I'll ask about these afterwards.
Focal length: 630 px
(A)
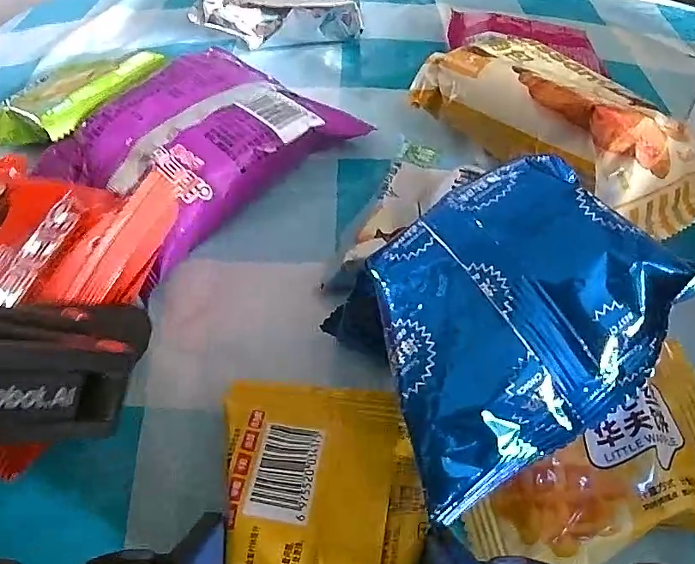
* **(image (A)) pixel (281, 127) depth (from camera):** 8.9 inches
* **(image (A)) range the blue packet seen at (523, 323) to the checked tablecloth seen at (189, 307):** 4.6 inches
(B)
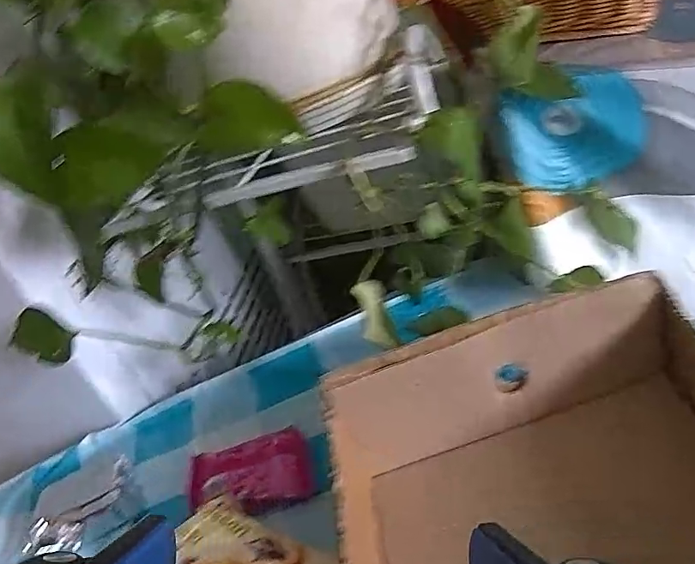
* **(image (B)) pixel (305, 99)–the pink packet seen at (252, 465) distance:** 9.5 inches
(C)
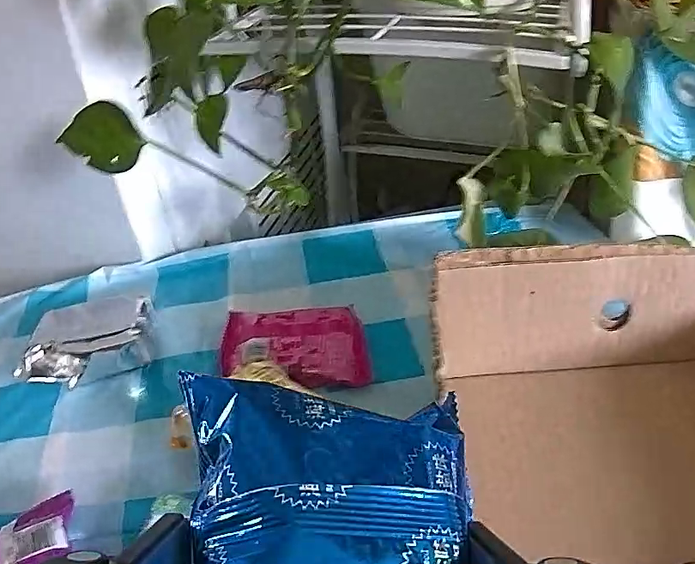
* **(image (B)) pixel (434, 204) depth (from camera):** 16.6 inches
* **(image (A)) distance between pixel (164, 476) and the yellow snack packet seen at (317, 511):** 2.5 inches
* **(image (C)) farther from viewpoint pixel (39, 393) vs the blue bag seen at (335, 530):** Pixel (39, 393)
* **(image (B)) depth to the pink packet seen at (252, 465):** 15.7 inches
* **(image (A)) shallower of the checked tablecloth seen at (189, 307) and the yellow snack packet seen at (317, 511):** The yellow snack packet
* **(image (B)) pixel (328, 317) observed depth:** 32.1 inches
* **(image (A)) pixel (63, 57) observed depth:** 12.7 inches
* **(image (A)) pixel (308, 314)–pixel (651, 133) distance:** 5.1 inches
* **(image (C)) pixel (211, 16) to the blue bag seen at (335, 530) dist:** 13.1 inches
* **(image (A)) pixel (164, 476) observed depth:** 6.8 inches
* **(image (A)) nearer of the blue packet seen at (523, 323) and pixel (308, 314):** The blue packet seen at (523, 323)
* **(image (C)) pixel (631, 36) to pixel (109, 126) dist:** 13.4 inches
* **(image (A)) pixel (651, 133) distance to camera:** 7.6 inches
